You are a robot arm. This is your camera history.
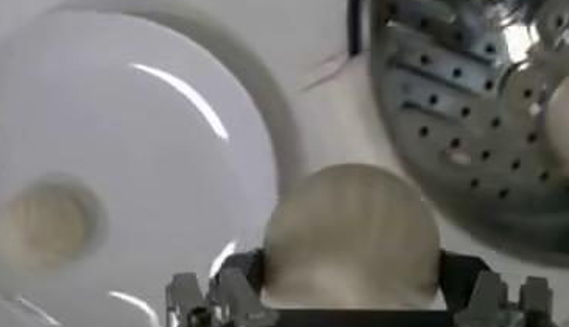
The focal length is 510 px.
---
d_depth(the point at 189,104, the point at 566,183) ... 12.7 cm
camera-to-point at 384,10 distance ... 33.8 cm
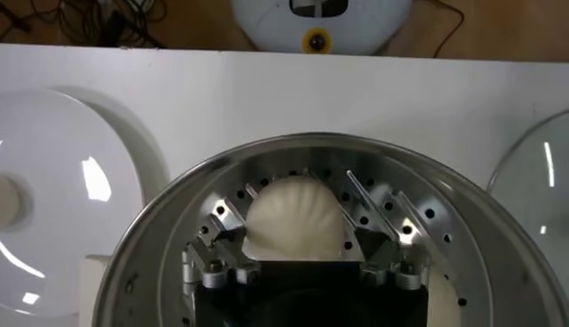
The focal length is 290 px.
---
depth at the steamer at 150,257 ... 23.1 cm
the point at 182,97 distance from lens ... 39.5 cm
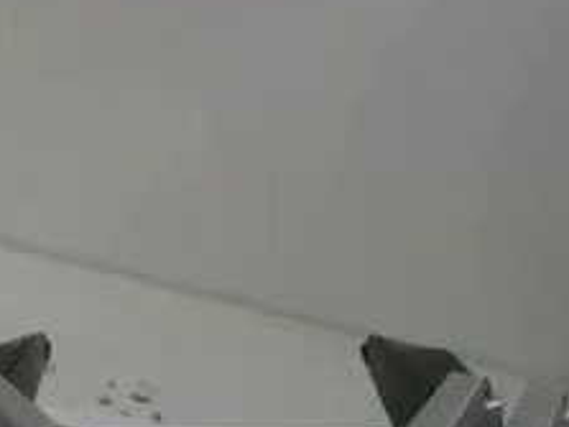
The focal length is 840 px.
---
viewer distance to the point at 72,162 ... 57.0 cm
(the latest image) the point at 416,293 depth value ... 58.2 cm
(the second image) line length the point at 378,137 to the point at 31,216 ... 51.0 cm
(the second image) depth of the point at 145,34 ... 100.6 cm
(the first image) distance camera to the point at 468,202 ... 36.0 cm
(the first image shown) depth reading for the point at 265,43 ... 48.2 cm
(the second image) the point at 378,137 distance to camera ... 37.8 cm
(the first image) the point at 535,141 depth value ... 35.5 cm
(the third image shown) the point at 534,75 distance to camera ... 53.8 cm
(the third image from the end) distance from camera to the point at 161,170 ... 51.0 cm
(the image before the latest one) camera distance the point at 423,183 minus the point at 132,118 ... -17.7 cm
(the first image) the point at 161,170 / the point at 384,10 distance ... 27.7 cm
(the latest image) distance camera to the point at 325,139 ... 55.6 cm
